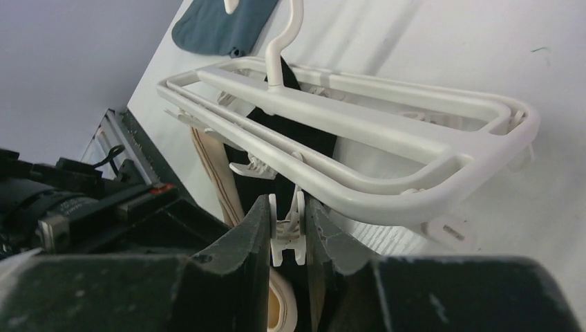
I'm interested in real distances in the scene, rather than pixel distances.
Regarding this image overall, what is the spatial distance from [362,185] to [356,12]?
26.4 centimetres

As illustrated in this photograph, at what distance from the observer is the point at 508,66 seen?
0.226 m

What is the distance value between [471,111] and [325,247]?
159mm

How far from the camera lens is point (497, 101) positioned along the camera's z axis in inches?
7.03

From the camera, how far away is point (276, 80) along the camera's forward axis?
24.8 cm

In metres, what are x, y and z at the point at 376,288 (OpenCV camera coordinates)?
(0.009, 0.013, 0.032)

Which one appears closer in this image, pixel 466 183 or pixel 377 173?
pixel 466 183

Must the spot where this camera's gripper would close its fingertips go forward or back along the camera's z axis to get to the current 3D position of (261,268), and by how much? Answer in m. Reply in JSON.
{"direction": "back", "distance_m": 0.073}

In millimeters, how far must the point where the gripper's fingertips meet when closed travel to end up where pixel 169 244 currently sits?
99

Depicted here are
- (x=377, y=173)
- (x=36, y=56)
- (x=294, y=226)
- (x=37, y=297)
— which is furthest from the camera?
(x=36, y=56)

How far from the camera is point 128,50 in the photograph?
0.648m

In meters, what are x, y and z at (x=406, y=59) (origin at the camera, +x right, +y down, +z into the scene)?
(0.107, -0.100, 0.277)

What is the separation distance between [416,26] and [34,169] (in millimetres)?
367

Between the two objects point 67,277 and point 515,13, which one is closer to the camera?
point 67,277

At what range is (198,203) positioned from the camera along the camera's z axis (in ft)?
1.323

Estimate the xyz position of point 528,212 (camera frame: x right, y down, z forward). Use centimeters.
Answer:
(15.9, 3.0, 19.8)

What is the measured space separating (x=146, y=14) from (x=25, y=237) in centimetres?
59.7

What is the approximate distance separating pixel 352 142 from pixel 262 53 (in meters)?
0.198

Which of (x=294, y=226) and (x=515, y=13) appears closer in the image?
(x=294, y=226)

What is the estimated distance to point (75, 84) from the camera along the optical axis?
2.036ft

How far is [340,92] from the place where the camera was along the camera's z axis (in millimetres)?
290

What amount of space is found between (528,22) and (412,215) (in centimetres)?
21.4

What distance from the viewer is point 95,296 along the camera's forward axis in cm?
3.2

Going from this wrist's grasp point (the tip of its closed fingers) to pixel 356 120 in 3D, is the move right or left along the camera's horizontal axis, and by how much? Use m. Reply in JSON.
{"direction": "right", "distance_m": 0.040}

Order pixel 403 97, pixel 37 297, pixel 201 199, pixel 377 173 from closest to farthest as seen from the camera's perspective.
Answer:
pixel 37 297 < pixel 403 97 < pixel 377 173 < pixel 201 199

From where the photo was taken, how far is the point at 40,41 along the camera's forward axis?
55.5 centimetres

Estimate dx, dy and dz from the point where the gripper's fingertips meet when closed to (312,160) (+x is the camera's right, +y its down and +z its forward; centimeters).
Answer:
(1.2, -2.0, 0.9)
